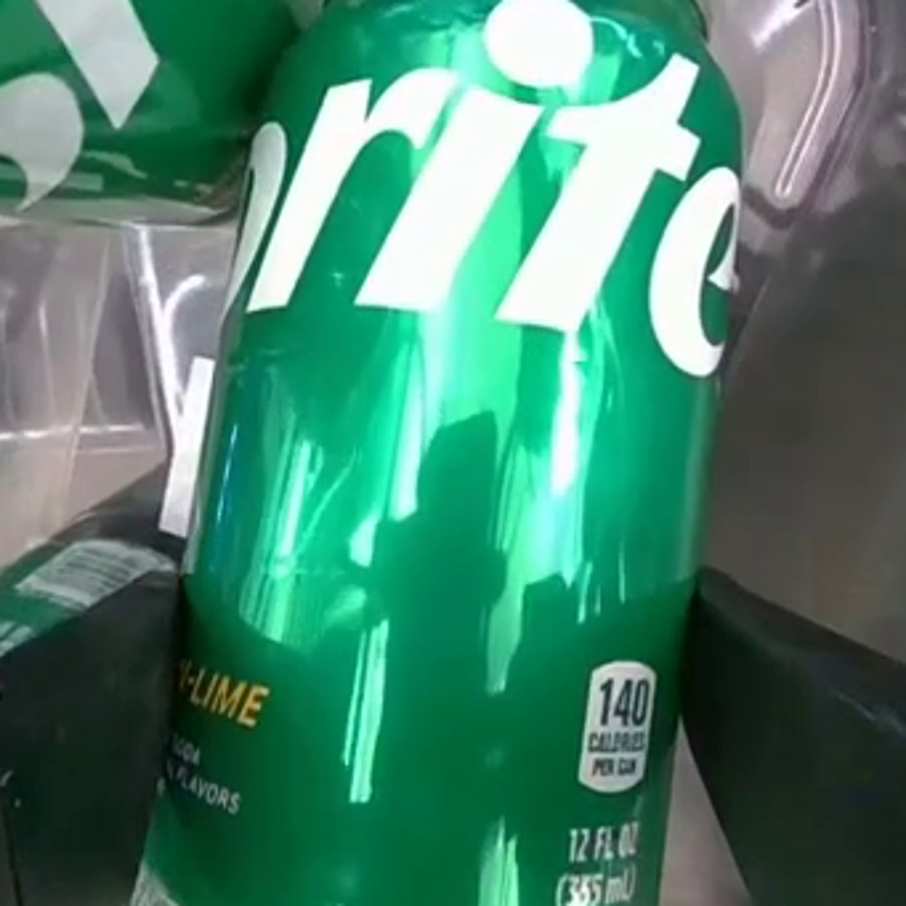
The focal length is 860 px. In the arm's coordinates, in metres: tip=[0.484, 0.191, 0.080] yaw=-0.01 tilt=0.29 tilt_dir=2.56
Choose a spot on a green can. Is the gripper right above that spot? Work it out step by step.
Green can: at (453, 484)
Where the gripper would land: (433, 614)
Gap right in the picture: about 0.006 m
Gap up in the picture: about 0.023 m
Picture right, in the arm's axes = (cos(yaw), sin(yaw)) = (cos(-0.01), sin(-0.01)) = (1.000, -0.010)
Picture up, in the arm's axes = (-sin(yaw), cos(yaw)) = (0.010, 1.000)
Move = gap right * picture right + gap up * picture up = 0.006 * (1.000, -0.010) + 0.023 * (0.010, 1.000) = (0.006, 0.023) m
Target = tip + move = (0.484, 0.191) + (0.006, 0.023) = (0.490, 0.214) m
Length of the move = sqrt(0.006^2 + 0.023^2) = 0.024 m
Lined up (within 0.02 m)? 0.024 >= 0.02, so no
